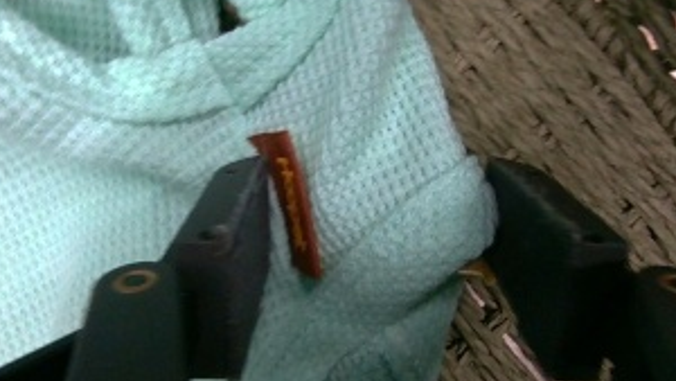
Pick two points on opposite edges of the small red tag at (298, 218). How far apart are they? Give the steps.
Actual size ≈ 2.8 cm
Opposite edges: (269, 134), (319, 277)
Apparent size = √((319 − 269)² + (277 − 134)²) = 151 px
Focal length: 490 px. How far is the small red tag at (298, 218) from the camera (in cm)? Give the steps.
Distance from the camera = focal length × actual size / apparent size = 490 × 2.8 / 151 = 9.1 cm
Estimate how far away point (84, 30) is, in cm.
9.3
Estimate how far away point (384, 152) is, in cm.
9.1
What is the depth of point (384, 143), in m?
0.09
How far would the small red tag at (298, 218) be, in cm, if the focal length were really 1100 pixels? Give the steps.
Distance from the camera = focal length × actual size / apparent size = 1100 × 2.8 / 151 = 20.4 cm
